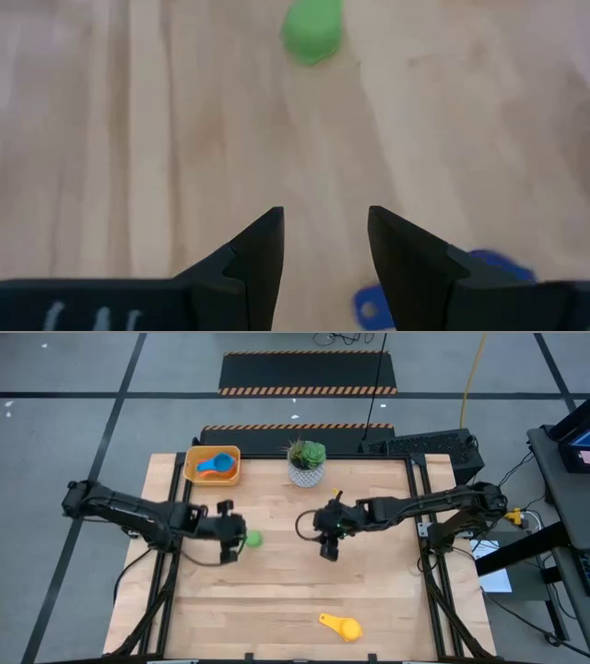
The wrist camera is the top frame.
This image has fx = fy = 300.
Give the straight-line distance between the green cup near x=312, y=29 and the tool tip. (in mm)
221 mm

